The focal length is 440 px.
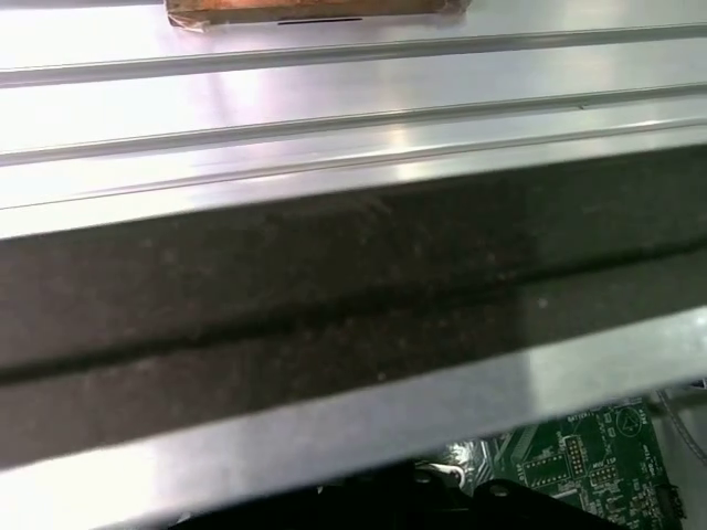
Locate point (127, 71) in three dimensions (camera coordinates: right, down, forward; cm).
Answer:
(-10.7, -9.5, 20.6)

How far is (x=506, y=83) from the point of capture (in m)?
0.239

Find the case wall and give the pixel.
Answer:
[331,310]

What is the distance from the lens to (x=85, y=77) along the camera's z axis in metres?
0.202

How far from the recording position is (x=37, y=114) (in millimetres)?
196

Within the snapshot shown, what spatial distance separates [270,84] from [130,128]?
0.069 meters

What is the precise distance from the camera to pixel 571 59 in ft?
0.814

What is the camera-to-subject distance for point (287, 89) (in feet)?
0.714

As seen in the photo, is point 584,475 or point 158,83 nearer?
point 584,475

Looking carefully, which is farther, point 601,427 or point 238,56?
point 238,56

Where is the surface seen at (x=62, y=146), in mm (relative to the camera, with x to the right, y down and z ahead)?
(-131, -57, 196)

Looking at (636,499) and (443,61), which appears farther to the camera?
(443,61)

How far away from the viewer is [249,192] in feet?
0.679

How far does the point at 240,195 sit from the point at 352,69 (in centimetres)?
8.9

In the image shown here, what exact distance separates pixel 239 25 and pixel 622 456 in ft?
0.883

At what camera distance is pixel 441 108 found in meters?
0.230

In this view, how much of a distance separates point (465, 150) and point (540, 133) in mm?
46

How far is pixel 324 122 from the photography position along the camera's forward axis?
0.219 metres
